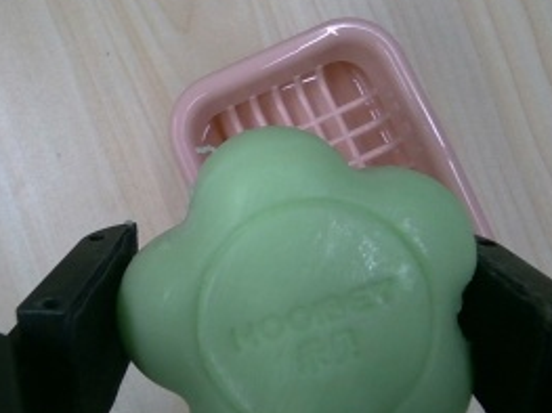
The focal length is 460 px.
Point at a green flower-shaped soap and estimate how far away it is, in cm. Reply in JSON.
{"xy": [299, 315], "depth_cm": 6.9}
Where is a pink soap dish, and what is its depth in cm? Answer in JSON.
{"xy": [383, 57], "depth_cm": 15.0}
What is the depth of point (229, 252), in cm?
6.9
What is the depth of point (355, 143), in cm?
16.9
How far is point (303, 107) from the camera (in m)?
0.17
